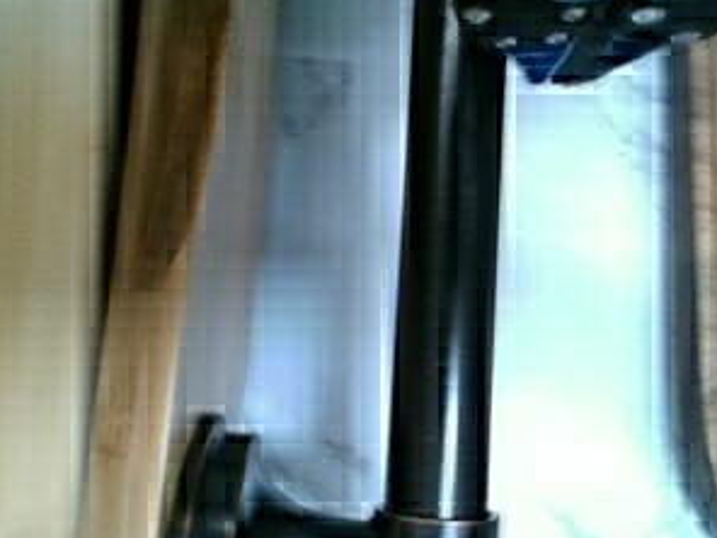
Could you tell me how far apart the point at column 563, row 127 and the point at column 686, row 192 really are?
4.4 centimetres.

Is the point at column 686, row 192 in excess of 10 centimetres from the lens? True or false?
True.

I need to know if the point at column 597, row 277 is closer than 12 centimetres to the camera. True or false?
False.

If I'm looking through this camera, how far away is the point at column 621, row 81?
23.7 centimetres.

